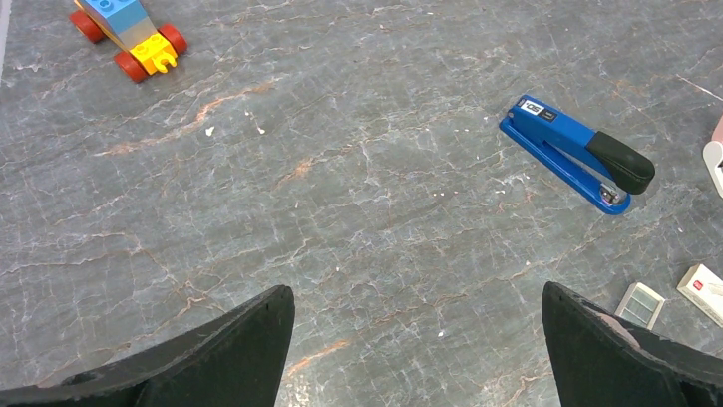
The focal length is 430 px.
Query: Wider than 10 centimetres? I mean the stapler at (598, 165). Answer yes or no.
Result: No
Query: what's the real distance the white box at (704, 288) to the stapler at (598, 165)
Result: 15.2 centimetres
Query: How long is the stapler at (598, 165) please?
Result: 14.1 centimetres
